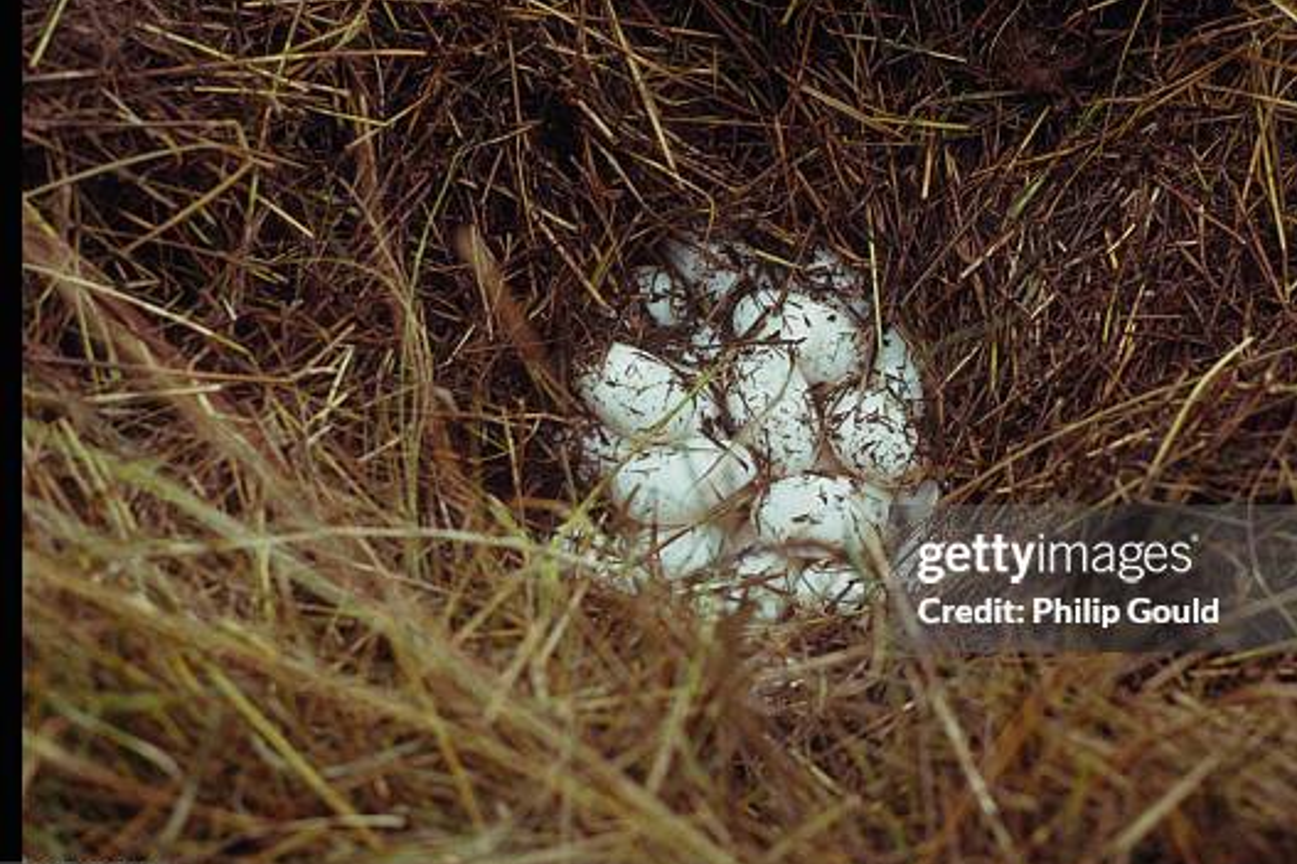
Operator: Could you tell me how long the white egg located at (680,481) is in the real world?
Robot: 0.070 meters
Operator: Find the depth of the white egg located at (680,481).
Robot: 1.065 meters
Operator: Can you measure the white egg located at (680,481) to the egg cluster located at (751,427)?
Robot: 0.048 meters
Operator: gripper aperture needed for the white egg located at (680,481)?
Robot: 0.040 meters
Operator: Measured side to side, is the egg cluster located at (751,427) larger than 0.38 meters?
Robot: No
